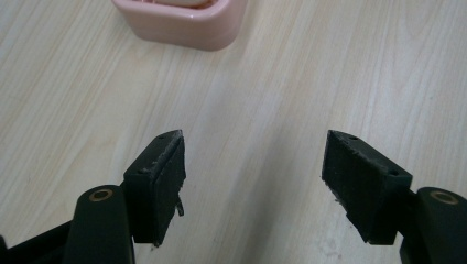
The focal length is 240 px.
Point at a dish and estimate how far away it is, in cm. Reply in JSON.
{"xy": [182, 25], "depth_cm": 15.3}
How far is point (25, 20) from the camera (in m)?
0.195
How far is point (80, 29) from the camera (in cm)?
18.8
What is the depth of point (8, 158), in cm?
17.2
